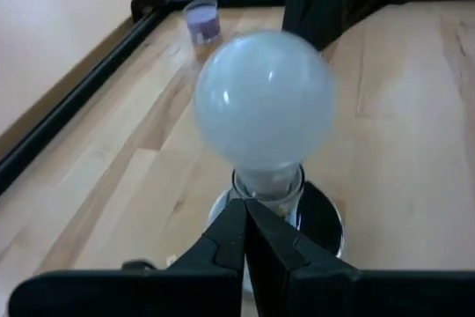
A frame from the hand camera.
Query: How wide does the hand have to open to take the bulb in inches? Just the number.
Result: 2.2
Query: How far back from the lens is the bulb in inches? Just the number.
Result: 4.2
